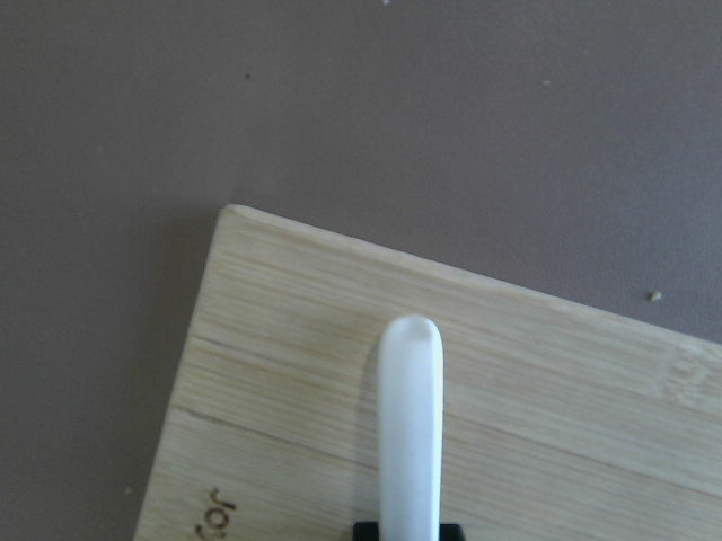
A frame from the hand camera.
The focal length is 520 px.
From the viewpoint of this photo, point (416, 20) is 16.3 centimetres away.
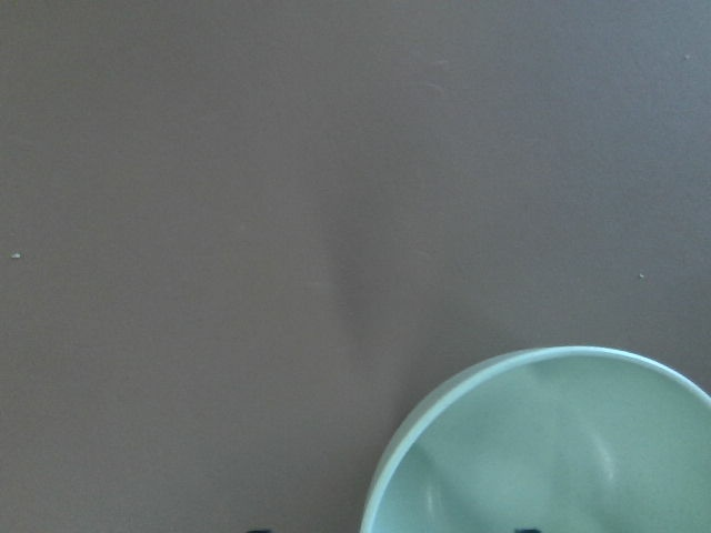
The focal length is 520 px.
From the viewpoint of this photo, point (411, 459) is 19.8 centimetres away.
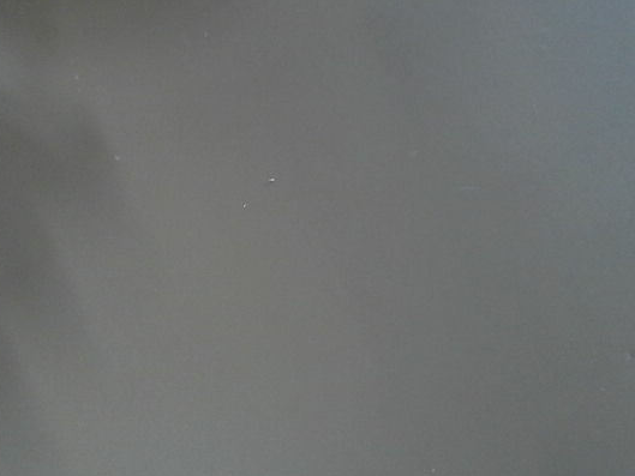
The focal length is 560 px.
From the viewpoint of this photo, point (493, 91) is 33.6 centimetres away.
